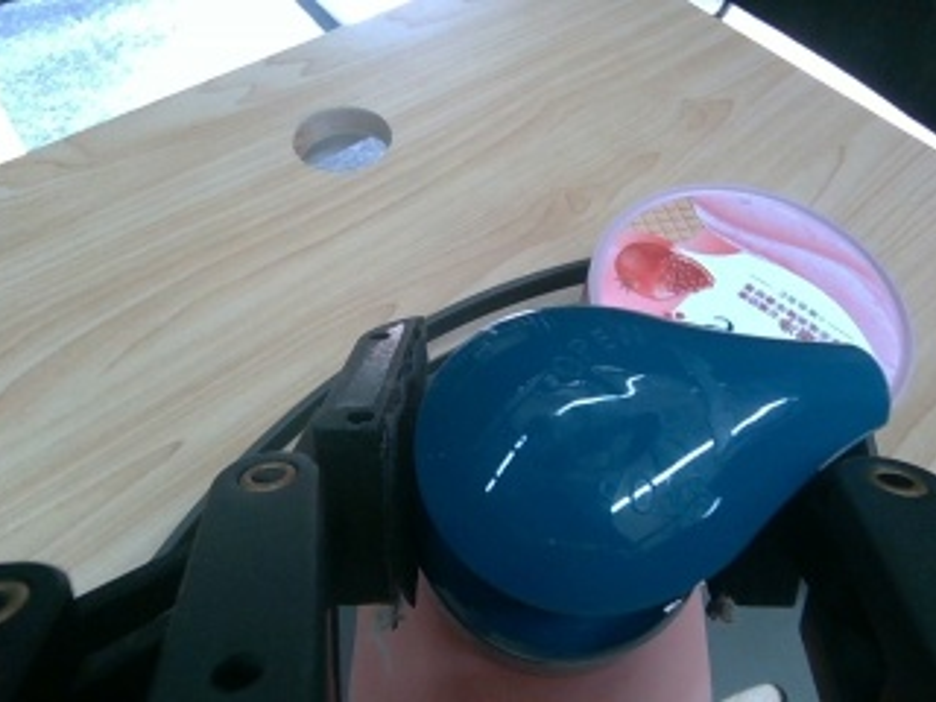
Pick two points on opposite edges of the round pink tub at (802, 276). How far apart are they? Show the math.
Real size ≈ 8.9 cm
Edge pixels: (612, 227), (901, 315)
Apparent size = √((901 − 612)² + (315 − 227)²) = 302 px
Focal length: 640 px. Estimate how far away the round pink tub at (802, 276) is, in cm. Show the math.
Distance = focal length × real size ÷ apparent size = 640 × 8.9 ÷ 302 = 18.9 cm
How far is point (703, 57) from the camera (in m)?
0.38
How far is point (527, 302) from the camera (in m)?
0.25
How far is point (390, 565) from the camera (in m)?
0.08
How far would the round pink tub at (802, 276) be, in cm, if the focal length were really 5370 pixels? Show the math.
Distance = focal length × real size ÷ apparent size = 5370 × 8.9 ÷ 302 = 158.3 cm
